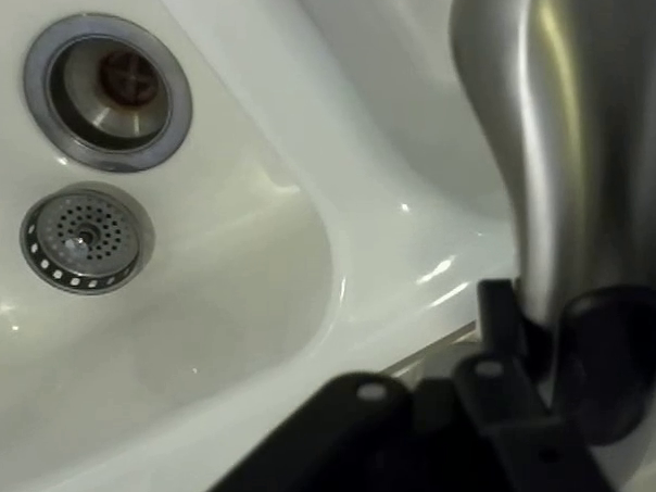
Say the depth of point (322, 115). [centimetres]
From the lens, point (322, 115) is about 40 centimeters away.
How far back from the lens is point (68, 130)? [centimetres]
From where the picture was taken, point (68, 130) is about 59 centimeters away.
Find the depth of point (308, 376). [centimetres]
Judging by eye, point (308, 376) is 44 centimeters from the camera.
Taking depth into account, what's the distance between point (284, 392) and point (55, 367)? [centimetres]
A string stretched from point (284, 392) to point (55, 367) would measure 25 centimeters.
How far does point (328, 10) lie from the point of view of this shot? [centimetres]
The depth of point (328, 10) is 43 centimeters.
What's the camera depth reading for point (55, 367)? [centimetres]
Looking through the camera, point (55, 367) is about 61 centimeters away.
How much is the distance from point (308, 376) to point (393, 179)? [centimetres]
Measured in 3D, the distance from point (308, 376) to point (393, 179) is 12 centimeters.
